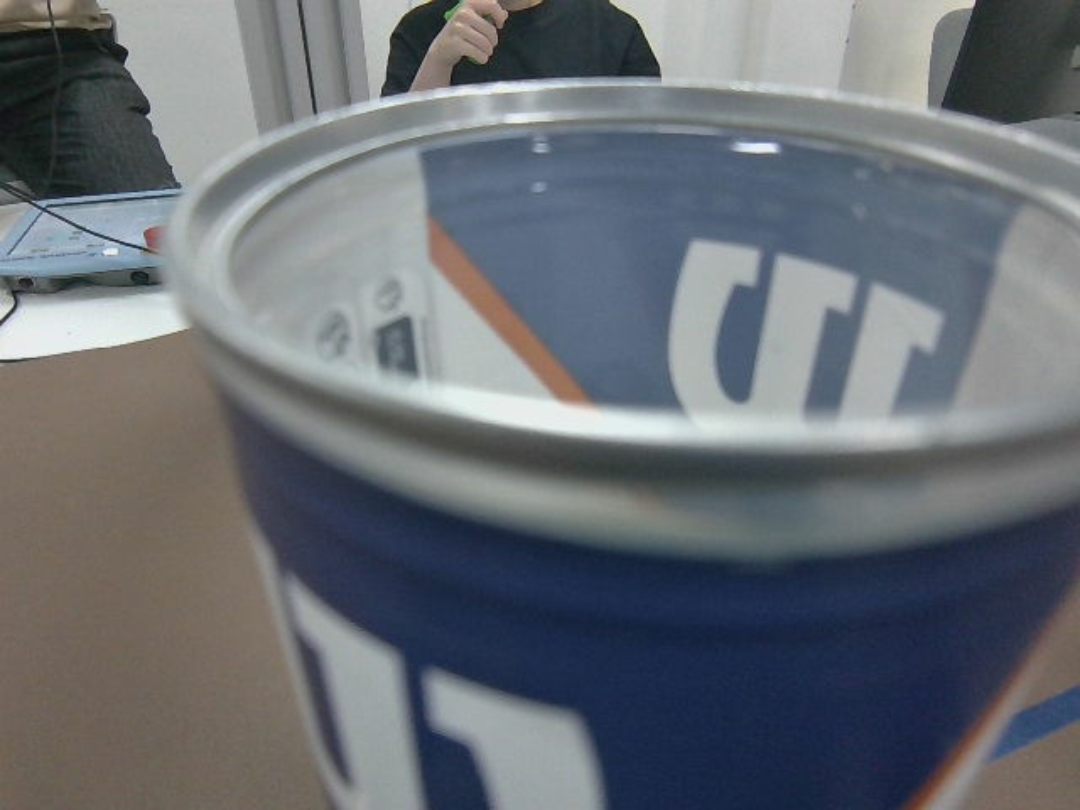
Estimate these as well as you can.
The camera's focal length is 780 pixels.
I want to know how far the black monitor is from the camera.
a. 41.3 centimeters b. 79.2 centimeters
b
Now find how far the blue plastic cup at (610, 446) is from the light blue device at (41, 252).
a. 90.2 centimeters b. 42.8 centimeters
a
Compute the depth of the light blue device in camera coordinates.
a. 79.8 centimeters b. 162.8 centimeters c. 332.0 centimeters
a
